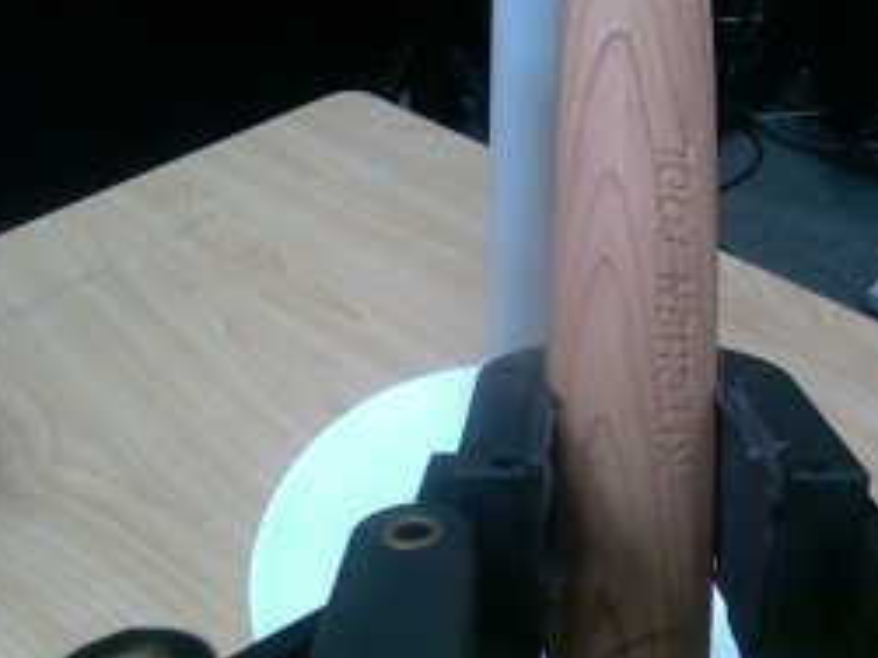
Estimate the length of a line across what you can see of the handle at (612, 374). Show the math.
Real span: about 2.1 cm
Opposite edges: (547, 374), (715, 374)
Span in the image = 715 - 547 = 168 px
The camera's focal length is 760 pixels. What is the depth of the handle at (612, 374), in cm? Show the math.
Distance = focal length * real span / span in the image = 760 * 2.1 / 168 = 9.5 cm
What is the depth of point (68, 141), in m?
1.260
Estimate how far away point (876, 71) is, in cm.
180.6
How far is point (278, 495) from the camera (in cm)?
33.0
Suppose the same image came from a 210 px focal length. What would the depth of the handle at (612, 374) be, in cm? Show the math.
Distance = focal length * real span / span in the image = 210 * 2.1 / 168 = 2.6 cm
